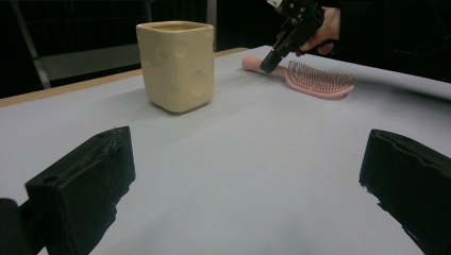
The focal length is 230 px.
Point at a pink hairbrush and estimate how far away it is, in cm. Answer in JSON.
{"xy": [326, 85], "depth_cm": 40.9}
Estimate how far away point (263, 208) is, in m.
0.189
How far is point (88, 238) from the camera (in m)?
0.062
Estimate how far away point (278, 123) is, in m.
0.311
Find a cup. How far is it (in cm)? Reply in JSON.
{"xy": [174, 41], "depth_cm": 26.7}
